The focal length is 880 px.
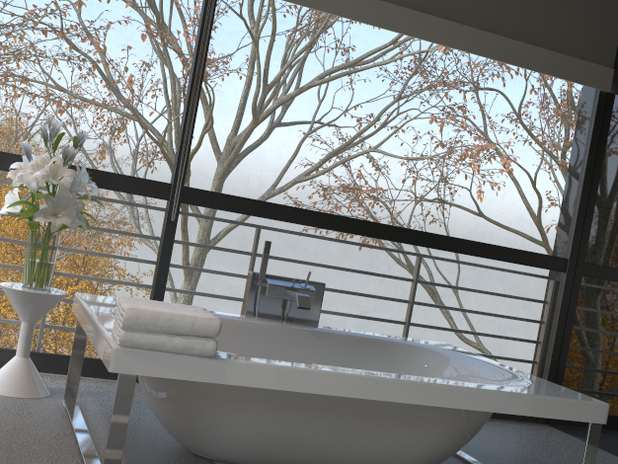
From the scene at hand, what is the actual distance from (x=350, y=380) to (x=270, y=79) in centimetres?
401

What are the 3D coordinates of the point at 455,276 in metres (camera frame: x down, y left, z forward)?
(0.37, -1.21, 7.16)

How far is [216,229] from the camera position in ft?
20.9

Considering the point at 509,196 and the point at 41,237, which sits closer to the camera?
the point at 41,237

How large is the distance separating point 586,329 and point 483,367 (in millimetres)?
1643

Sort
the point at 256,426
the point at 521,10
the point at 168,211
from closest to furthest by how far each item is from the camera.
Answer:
the point at 256,426 < the point at 168,211 < the point at 521,10

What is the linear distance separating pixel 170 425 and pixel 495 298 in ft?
15.0

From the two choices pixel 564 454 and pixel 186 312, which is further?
pixel 564 454

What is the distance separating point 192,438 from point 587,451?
1.55 metres

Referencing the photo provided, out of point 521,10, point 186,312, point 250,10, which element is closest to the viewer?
point 186,312

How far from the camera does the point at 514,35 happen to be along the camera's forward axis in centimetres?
533

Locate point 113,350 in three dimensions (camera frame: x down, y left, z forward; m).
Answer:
(0.37, 0.61, 2.76)

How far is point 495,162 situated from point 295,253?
2053 mm

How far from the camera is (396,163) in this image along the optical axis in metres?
6.92

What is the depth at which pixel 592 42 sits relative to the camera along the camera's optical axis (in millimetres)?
5531

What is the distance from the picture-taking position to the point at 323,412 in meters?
3.27

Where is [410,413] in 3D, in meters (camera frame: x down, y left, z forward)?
(0.70, -0.39, 3.38)

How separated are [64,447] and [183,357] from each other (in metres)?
0.81

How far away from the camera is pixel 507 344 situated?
24.3 feet

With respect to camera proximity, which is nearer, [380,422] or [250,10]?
[380,422]

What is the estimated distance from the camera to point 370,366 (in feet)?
14.0

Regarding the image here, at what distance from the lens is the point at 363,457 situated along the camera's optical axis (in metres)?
3.46

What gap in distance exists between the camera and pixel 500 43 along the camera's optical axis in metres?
5.29
